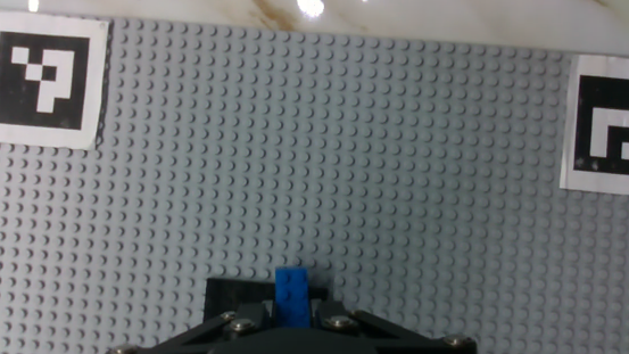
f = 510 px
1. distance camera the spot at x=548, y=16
Looks like 27.7 cm.
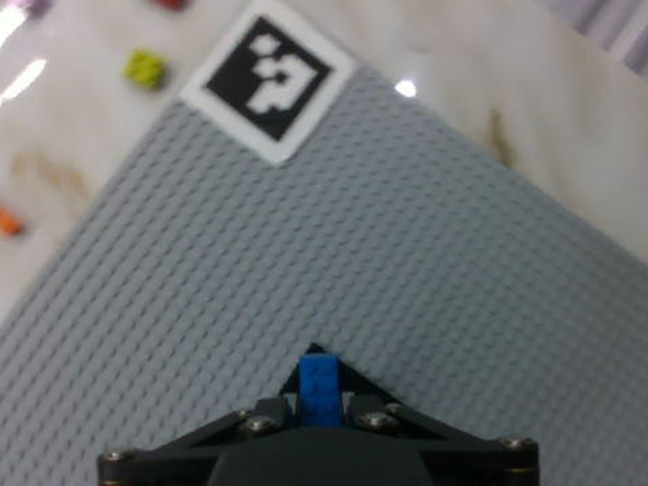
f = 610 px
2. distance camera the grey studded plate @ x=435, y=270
Looks like 32.3 cm.
